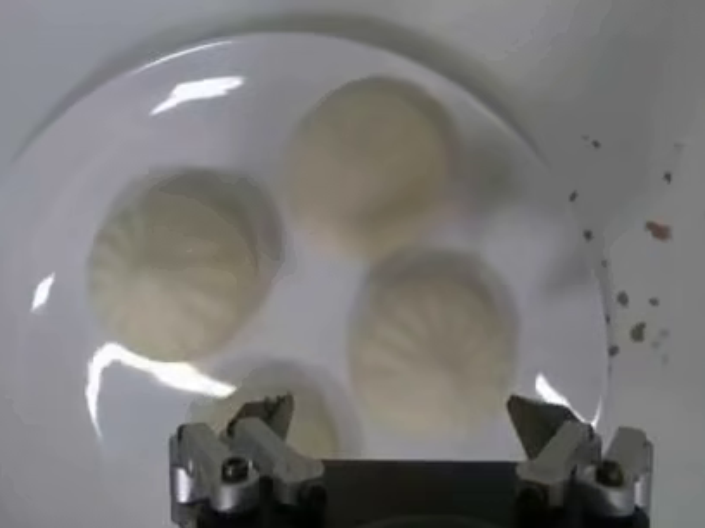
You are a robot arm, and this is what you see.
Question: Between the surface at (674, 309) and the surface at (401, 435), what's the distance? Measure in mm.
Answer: 164 millimeters

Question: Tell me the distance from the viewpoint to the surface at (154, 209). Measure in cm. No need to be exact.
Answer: 26 centimeters

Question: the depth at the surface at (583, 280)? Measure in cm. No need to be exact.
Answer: 27 centimeters

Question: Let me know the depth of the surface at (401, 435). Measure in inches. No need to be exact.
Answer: 12 inches

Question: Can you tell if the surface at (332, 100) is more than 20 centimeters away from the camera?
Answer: Yep

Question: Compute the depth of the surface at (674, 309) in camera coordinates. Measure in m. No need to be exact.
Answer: 0.30 meters

